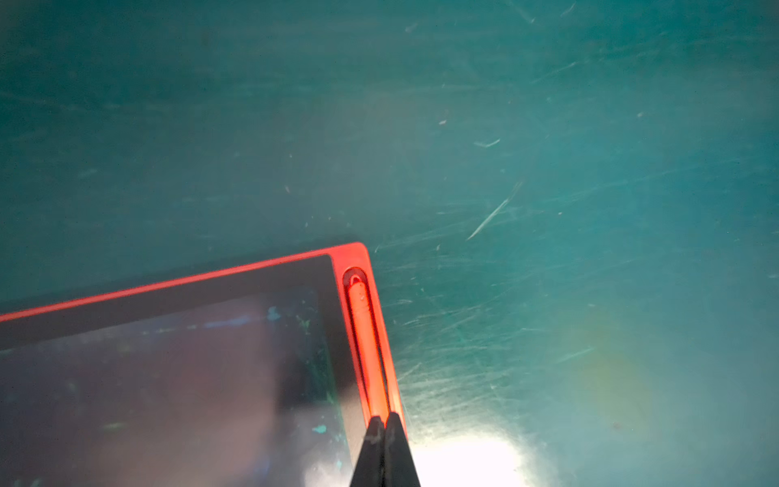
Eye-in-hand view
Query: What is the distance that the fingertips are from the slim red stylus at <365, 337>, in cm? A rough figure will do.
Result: From the end effector fingertips to the slim red stylus at <365, 337> it is 3 cm.
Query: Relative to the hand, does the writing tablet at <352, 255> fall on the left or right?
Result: Horizontally, the writing tablet at <352, 255> is offset from the gripper to the left.
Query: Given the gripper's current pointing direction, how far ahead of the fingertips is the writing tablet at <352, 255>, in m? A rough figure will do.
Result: Along the gripper's pointing direction, the writing tablet at <352, 255> lies ahead of the fingertips by 0.04 m.
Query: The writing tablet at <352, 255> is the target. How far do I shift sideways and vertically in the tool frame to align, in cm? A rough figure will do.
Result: In the end effector's frame, pointing the fingers straight at the writing tablet at <352, 255> calls for a shift of 1 cm to the left and 4 cm up.
